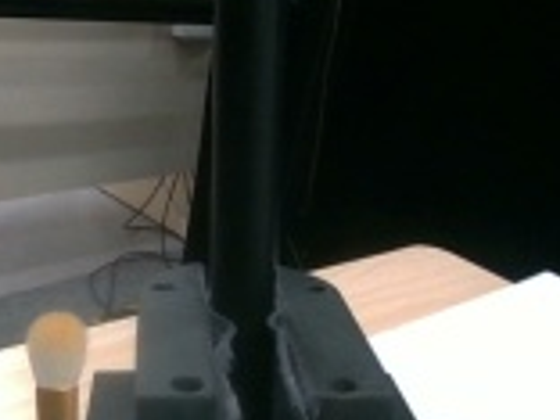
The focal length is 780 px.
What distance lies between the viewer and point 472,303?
1.821 ft

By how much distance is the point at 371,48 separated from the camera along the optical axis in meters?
1.529

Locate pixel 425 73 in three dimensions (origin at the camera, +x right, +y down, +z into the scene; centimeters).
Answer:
(25.1, -24.0, 147.3)

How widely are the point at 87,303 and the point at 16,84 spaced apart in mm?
571

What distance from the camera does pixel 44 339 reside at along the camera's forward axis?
14.1 centimetres

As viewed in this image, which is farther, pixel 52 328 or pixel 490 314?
pixel 490 314

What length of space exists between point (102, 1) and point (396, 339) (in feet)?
2.738

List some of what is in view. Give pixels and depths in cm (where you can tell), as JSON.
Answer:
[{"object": "thin black upright rod", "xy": [249, 177]}, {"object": "small tan-tipped stick", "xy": [55, 378], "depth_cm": 14.0}]

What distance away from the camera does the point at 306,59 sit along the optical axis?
1490 millimetres

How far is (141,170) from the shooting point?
74.76 inches

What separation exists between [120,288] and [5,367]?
158.0cm

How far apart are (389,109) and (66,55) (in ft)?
2.162

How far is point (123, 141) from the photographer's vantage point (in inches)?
71.45

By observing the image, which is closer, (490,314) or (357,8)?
(490,314)

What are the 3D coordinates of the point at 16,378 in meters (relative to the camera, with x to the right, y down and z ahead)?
(-0.134, 0.086, 0.377)

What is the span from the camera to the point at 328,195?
1.616m

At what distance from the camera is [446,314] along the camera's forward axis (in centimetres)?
52.9

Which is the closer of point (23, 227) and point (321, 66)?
point (321, 66)
